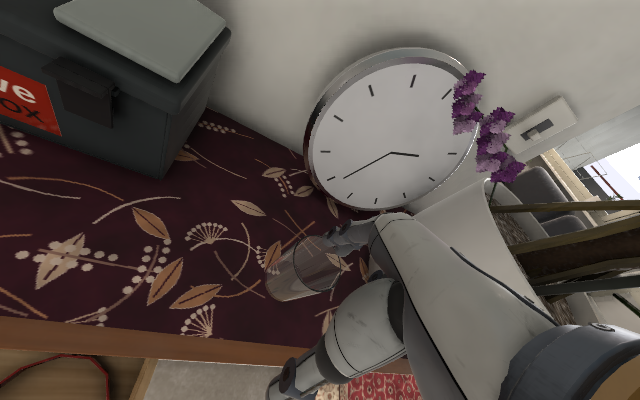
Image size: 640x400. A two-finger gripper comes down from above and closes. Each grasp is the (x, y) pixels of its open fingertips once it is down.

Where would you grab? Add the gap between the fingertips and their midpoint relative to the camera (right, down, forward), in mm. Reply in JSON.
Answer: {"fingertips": [[278, 246], [305, 307]], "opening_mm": 80, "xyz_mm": [-35, 93, 282]}

